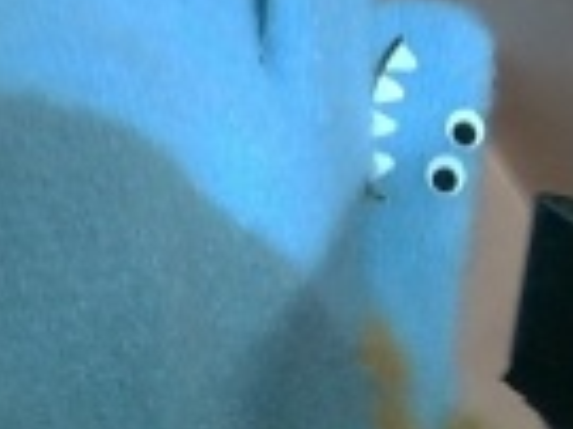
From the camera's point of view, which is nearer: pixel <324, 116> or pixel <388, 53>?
pixel <324, 116>
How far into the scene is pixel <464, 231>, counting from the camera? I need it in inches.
5.1
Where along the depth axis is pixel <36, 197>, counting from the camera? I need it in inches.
3.0
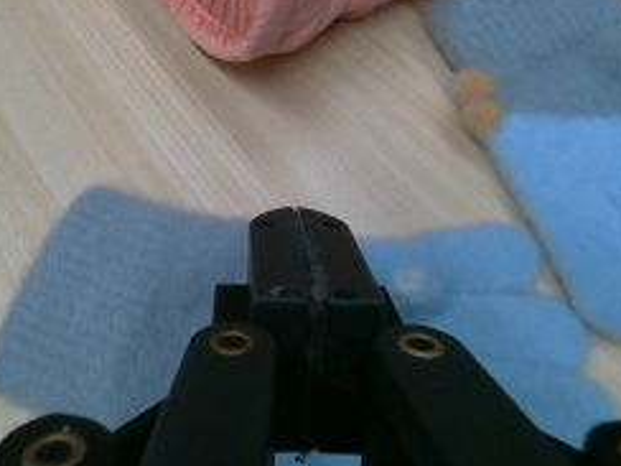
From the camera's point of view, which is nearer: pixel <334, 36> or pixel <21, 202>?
pixel <21, 202>
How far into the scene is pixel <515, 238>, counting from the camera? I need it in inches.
6.0
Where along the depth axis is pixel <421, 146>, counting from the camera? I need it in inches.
6.4
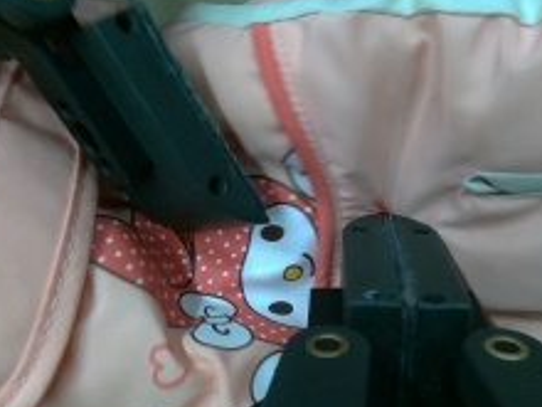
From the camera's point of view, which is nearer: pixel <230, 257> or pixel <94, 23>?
pixel <94, 23>
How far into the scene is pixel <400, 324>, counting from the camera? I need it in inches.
2.8
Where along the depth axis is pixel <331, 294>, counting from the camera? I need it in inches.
3.4
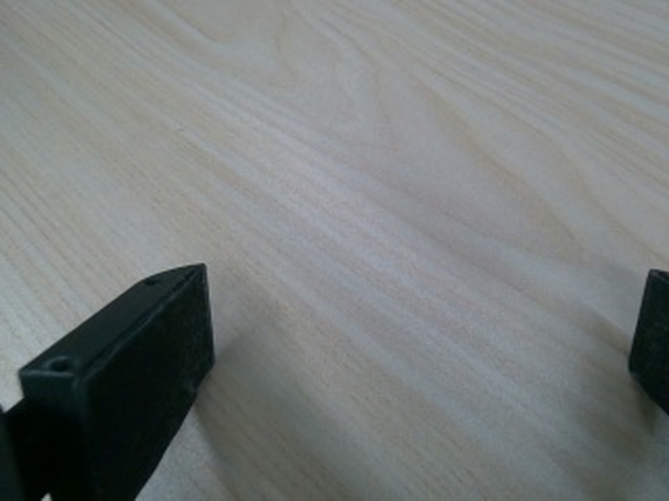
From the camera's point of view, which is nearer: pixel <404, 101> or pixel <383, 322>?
pixel <383, 322>
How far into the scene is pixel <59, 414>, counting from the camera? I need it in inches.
2.2
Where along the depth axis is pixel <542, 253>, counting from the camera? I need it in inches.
4.2
